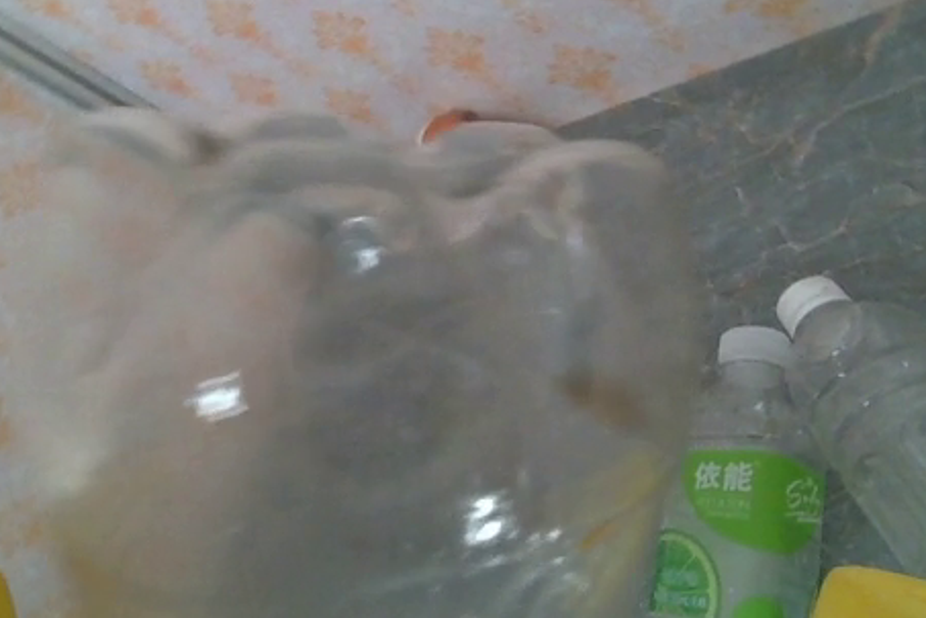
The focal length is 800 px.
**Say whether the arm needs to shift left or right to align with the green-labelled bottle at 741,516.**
right

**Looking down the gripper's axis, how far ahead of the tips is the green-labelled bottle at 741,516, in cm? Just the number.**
18.7

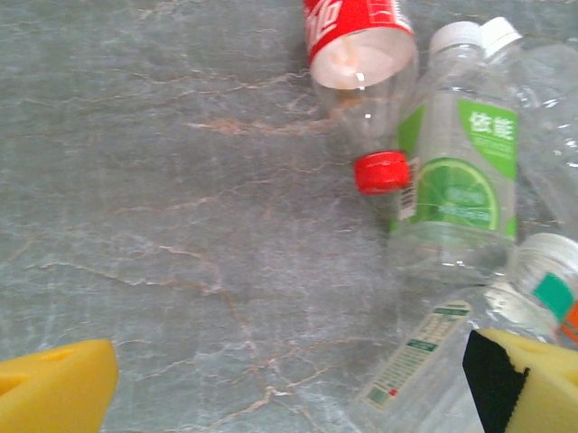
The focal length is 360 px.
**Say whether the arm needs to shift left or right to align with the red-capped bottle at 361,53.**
right

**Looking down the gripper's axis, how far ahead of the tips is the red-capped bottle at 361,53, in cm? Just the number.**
14.9

